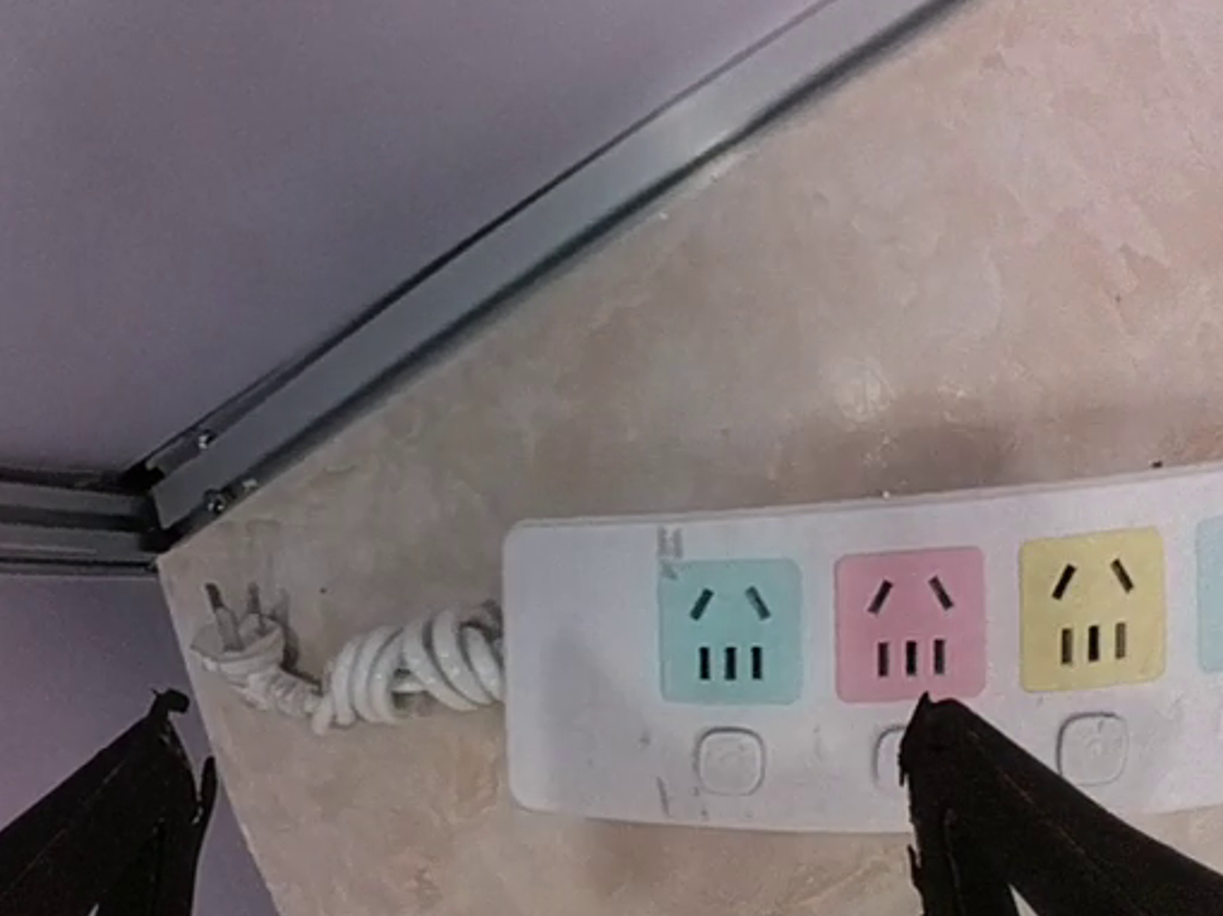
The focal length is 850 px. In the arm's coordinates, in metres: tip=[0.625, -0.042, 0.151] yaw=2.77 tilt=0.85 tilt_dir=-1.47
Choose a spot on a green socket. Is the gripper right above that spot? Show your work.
Green socket: pixel (730, 629)
Going straight down, the gripper lands at: (748, 670)
Error right in the picture ~ -0.004 m
Error up in the picture ~ 0.010 m
Picture right, in the arm's axes = (cos(yaw), sin(yaw)) = (cos(2.77), sin(2.77)) = (-0.932, 0.363)
Picture up, in the arm's axes = (-sin(yaw), cos(yaw)) = (-0.363, -0.932)
Move = error right * picture right + error up * picture up = -0.004 * (-0.932, 0.363) + 0.010 * (-0.363, -0.932) = (0.000, -0.011) m
New position = tip + move = (0.625, -0.042) + (0.000, -0.011) = (0.625, -0.053) m
Distance to move = sqrt(0.000**2 + (-0.011)**2) = 0.011 m
Lined up (within 0.02 m)? 0.011 < 0.02, so yes
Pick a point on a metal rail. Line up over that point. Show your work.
Metal rail: pixel (727, 130)
Going straight down, the gripper lands at: (748, 670)
Error right in the picture ~ -0.002 m
Error up in the picture ~ 0.153 m
Picture right, in the arm's axes = (cos(yaw), sin(yaw)) = (cos(2.77), sin(2.77)) = (-0.932, 0.363)
Picture up, in the arm's axes = (-sin(yaw), cos(yaw)) = (-0.363, -0.932)
Move = error right * picture right + error up * picture up = -0.002 * (-0.932, 0.363) + 0.153 * (-0.363, -0.932) = (-0.054, -0.143) m
New position = tip + move = (0.625, -0.042) + (-0.054, -0.143) = (0.571, -0.185) m
Distance to move = sqrt((-0.054)**2 + (-0.143)**2) = 0.153 m
Lined up before the move (within 0.02 m)? 0.153 >= 0.02, so no
